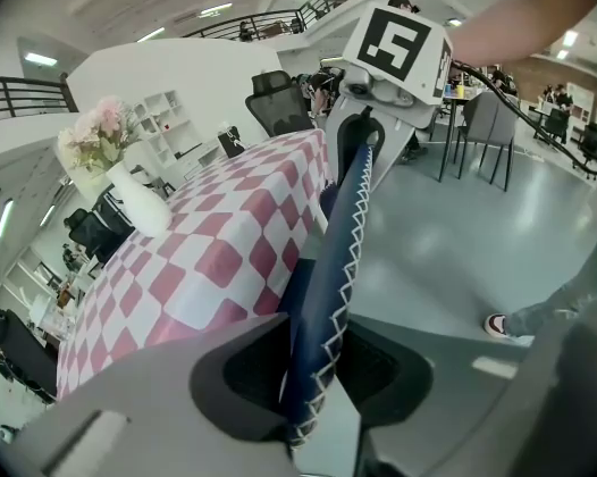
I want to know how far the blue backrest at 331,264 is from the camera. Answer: 10.0 cm
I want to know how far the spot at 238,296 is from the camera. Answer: 29.6 cm
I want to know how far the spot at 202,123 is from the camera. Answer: 253.3 cm
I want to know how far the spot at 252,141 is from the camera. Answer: 308.7 cm
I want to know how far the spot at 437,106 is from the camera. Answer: 10.5 cm
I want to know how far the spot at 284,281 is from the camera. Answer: 43.4 cm
